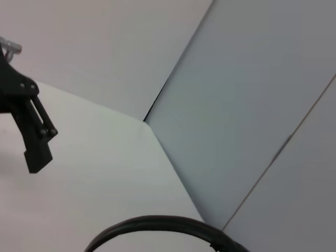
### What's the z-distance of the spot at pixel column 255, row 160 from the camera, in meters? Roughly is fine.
0.51 m

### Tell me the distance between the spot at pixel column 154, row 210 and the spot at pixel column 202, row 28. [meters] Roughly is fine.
0.44 m

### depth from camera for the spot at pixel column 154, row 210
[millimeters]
500 mm

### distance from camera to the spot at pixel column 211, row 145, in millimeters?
603 mm

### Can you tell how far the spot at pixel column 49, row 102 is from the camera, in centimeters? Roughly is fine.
63 cm

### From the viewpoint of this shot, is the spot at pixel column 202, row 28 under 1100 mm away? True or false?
true

